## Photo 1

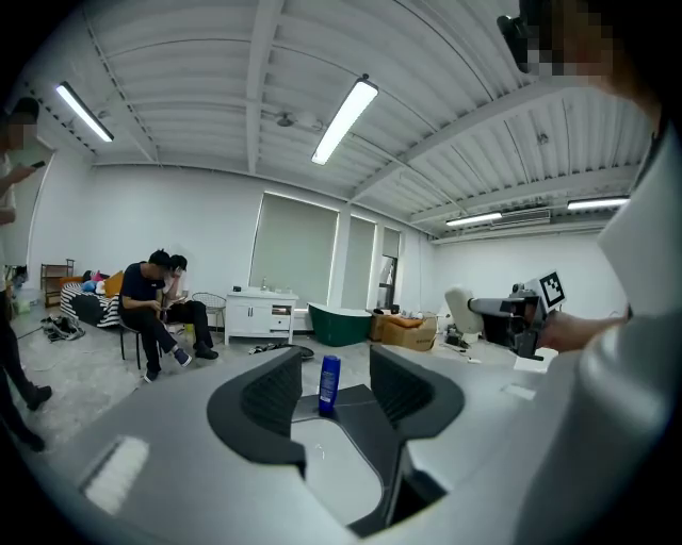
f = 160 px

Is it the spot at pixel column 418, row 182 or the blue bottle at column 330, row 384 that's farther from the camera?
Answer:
The spot at pixel column 418, row 182.
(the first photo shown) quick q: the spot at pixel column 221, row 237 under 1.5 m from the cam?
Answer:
Nope
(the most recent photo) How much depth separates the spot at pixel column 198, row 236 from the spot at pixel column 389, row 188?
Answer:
Estimated 0.70 m.
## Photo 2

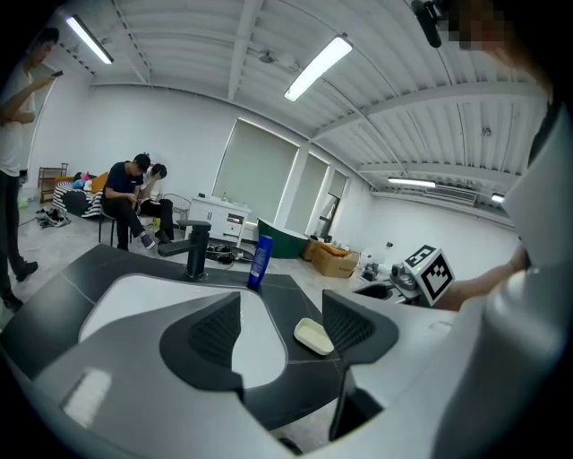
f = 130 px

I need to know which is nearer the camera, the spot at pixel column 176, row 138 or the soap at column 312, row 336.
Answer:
Going with the soap at column 312, row 336.
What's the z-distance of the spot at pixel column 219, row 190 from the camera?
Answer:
Its depth is about 2.68 m.
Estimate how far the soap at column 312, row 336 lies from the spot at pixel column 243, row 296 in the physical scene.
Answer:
Looks like 0.24 m.
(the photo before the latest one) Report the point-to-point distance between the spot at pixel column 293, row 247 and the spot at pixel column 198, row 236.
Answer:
It's about 1.73 m.
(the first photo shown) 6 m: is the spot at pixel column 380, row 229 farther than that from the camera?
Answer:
Nope
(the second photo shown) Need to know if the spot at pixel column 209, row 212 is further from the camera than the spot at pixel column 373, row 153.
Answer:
Nope
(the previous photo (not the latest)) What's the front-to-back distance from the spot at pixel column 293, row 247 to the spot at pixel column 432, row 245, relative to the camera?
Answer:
The spot at pixel column 432, row 245 is 1.76 m farther back.
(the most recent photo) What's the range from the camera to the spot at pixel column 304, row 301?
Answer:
Roughly 0.46 m from the viewpoint.
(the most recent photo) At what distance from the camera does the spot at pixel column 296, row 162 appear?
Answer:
Looks like 3.16 m.
